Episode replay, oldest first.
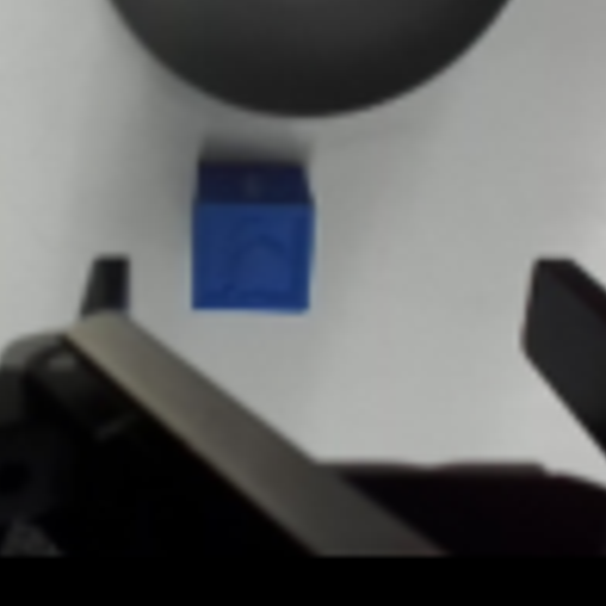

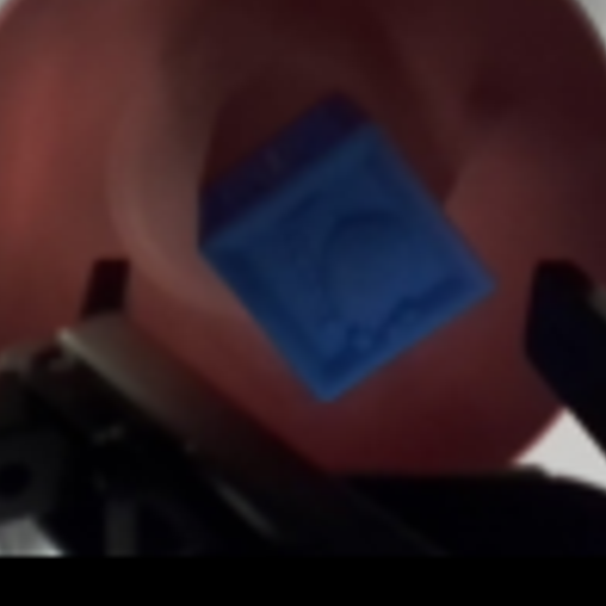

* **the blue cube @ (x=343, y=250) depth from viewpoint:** 0.189 metres
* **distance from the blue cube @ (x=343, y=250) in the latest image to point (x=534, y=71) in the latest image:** 0.072 metres
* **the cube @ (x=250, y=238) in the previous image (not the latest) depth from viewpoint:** 0.352 metres
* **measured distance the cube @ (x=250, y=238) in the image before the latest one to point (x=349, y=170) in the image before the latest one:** 0.074 metres
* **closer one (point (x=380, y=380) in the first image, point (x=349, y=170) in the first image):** point (x=349, y=170) in the first image
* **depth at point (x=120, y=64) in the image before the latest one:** 0.350 metres
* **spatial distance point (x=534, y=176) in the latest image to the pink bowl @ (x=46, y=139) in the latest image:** 0.139 metres
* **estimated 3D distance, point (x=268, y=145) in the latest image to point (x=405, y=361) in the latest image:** 0.082 metres
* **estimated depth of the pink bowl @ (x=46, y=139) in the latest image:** 0.202 metres
